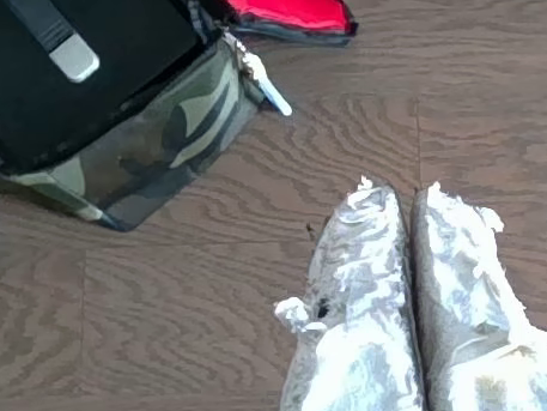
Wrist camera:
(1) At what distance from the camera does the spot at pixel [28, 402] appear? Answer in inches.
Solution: 26.5 inches
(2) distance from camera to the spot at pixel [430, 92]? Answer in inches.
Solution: 27.1 inches
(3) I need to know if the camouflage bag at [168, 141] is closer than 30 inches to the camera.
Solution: yes
